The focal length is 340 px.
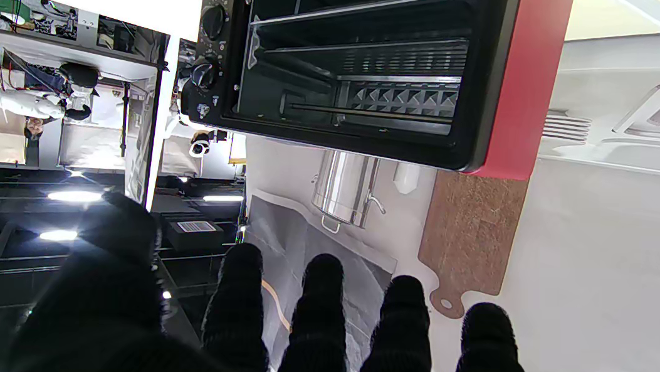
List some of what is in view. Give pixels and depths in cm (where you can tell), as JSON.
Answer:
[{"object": "wire rack", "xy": [403, 98]}, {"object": "oven", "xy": [521, 73], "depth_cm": 24.0}, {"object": "flat tray", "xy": [365, 10]}]

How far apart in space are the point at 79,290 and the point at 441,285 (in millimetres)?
592

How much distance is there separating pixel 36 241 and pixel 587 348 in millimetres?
4095

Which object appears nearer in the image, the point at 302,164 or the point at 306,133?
the point at 306,133

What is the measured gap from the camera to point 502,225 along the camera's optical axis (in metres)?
0.519

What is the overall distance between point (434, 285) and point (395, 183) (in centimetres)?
19.5

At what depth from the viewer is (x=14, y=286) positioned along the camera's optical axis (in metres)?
2.800

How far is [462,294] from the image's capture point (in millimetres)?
559

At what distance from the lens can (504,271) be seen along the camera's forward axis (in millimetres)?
516

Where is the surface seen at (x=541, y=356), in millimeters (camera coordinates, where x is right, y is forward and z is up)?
(293, 480, -235)

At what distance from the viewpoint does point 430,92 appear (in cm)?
38.5

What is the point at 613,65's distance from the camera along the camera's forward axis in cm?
42.8

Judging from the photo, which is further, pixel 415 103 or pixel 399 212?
pixel 399 212

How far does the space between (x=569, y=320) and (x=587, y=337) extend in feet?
0.082

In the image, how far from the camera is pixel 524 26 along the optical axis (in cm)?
22.4

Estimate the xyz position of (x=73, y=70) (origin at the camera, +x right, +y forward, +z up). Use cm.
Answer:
(-124.4, 160.7, 55.8)

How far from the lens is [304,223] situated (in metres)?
0.865

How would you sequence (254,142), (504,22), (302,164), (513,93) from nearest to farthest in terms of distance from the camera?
1. (504,22)
2. (513,93)
3. (302,164)
4. (254,142)
